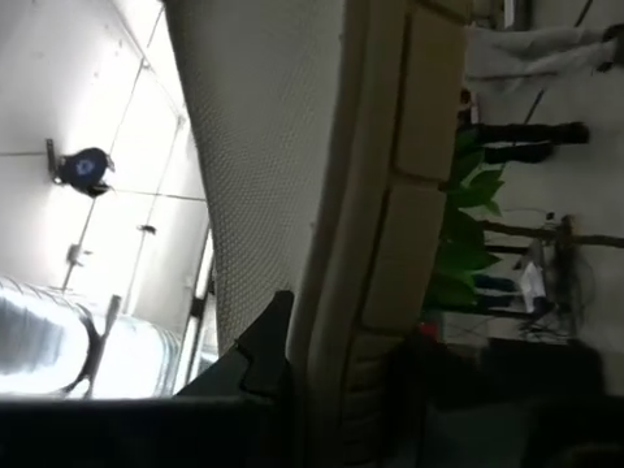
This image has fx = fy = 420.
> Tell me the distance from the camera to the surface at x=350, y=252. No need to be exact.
approximately 71 mm
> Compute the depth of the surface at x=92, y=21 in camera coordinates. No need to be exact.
approximately 2642 mm
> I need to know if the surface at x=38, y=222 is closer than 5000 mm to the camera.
yep
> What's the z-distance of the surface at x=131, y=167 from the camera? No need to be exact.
approximately 3013 mm
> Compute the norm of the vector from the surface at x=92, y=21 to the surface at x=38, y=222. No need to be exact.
approximately 1368 mm
